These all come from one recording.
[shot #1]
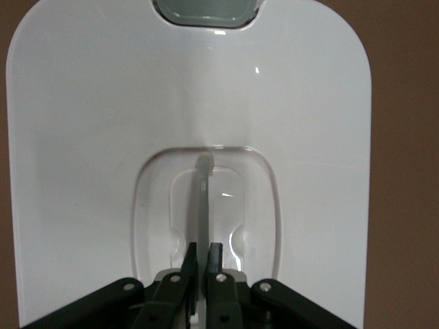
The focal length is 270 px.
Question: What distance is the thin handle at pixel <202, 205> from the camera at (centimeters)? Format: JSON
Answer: {"estimate_cm": 15.9}

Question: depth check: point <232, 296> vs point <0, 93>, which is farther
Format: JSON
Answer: {"estimate": "point <0, 93>"}

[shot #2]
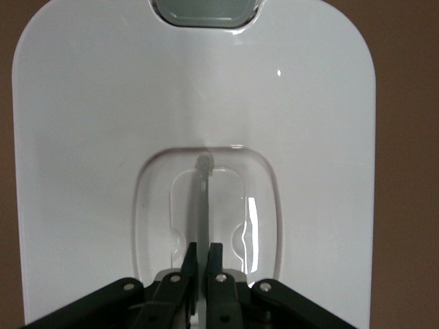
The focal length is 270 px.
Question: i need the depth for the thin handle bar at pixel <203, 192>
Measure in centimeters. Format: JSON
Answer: {"estimate_cm": 16.0}

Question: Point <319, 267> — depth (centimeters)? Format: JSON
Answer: {"estimate_cm": 17.7}

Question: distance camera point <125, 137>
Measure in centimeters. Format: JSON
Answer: {"estimate_cm": 16.0}

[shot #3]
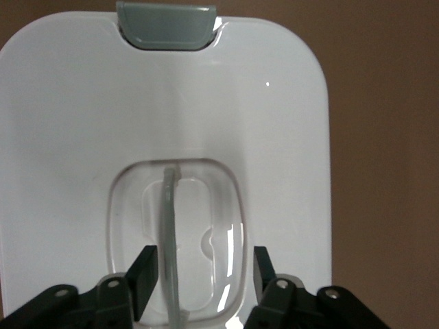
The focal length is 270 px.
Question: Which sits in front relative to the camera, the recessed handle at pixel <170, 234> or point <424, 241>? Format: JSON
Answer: {"estimate": "recessed handle at pixel <170, 234>"}

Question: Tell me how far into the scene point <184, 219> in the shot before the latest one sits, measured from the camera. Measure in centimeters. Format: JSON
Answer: {"estimate_cm": 16.8}

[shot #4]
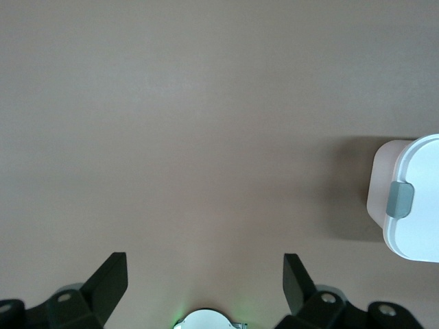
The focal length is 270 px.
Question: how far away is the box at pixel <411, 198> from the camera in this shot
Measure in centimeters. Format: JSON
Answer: {"estimate_cm": 46.1}

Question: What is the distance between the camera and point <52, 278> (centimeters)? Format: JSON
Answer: {"estimate_cm": 73.3}

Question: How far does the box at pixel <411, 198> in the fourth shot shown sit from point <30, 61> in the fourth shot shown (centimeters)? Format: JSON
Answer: {"estimate_cm": 84.7}

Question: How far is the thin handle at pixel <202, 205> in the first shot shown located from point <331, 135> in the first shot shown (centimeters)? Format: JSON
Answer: {"estimate_cm": 9.6}

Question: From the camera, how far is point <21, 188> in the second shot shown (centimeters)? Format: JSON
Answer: {"estimate_cm": 16.2}

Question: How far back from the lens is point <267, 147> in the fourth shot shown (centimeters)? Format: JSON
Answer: {"estimate_cm": 62.0}

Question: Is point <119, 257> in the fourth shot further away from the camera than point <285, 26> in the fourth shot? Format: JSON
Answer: {"estimate": false}

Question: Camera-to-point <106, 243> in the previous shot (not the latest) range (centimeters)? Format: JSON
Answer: {"estimate_cm": 17.8}

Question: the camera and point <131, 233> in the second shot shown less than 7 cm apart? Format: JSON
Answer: {"estimate": false}

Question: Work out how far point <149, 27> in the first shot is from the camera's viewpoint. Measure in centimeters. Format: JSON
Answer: {"estimate_cm": 15.9}

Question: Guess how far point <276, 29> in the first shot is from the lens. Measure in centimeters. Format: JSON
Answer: {"estimate_cm": 16.9}

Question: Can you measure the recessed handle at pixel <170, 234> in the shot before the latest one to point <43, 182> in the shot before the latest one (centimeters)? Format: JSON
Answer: {"estimate_cm": 8.8}

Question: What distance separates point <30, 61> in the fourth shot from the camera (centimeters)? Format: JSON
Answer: {"estimate_cm": 61.2}

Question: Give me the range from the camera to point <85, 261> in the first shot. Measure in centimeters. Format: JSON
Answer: {"estimate_cm": 16.4}

